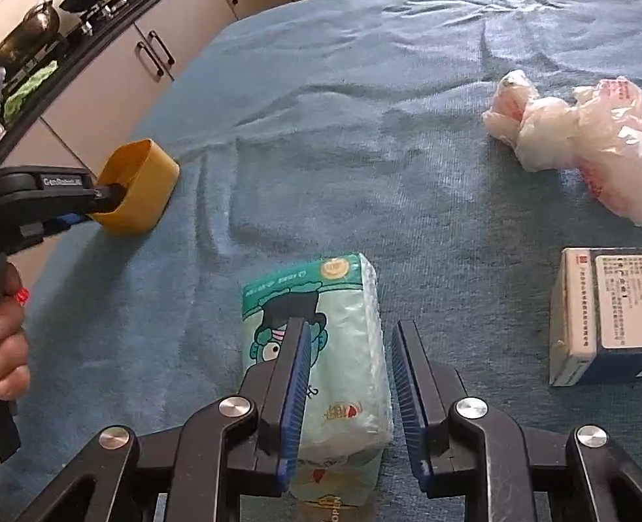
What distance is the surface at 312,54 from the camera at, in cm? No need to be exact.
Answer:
31 cm
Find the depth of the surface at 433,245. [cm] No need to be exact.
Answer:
16 cm
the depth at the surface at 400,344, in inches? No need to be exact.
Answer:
4 in
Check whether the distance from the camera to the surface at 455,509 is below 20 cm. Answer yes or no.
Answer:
yes
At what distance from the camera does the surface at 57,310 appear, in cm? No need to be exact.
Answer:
26 cm
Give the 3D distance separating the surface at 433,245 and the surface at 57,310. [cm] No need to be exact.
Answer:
27 cm
